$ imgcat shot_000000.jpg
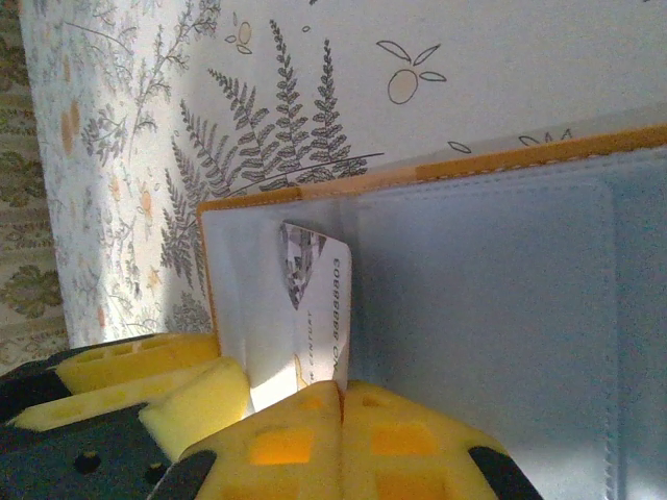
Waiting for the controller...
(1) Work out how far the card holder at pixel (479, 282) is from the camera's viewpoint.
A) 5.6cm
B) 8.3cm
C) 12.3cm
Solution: B
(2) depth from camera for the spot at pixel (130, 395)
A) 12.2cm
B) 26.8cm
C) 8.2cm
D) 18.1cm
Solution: A
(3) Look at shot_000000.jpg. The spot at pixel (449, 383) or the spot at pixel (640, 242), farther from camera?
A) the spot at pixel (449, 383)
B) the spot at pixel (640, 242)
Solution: A
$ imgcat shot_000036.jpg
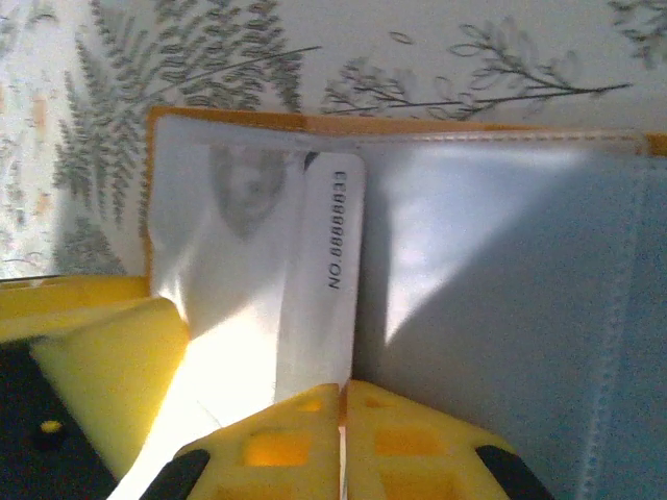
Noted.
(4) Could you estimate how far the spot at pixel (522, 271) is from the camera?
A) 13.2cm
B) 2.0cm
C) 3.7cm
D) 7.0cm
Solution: D
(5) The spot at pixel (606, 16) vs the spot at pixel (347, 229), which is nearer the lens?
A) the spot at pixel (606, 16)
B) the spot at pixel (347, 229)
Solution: A
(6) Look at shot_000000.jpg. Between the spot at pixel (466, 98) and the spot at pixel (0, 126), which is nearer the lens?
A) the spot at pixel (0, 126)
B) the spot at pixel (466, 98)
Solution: B
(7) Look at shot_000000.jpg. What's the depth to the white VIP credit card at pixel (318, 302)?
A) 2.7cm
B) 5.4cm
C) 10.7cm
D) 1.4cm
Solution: C
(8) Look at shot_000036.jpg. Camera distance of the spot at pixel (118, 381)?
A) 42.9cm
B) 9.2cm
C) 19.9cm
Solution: B
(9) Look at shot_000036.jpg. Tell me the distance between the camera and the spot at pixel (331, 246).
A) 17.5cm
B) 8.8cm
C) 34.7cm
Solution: B
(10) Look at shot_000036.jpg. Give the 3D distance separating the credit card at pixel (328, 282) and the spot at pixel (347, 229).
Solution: 1.3cm.
